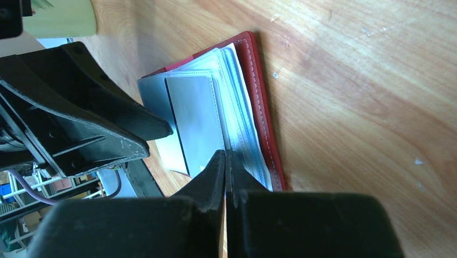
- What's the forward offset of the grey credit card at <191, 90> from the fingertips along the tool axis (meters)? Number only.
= 0.038
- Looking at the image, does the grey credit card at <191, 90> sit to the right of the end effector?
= no
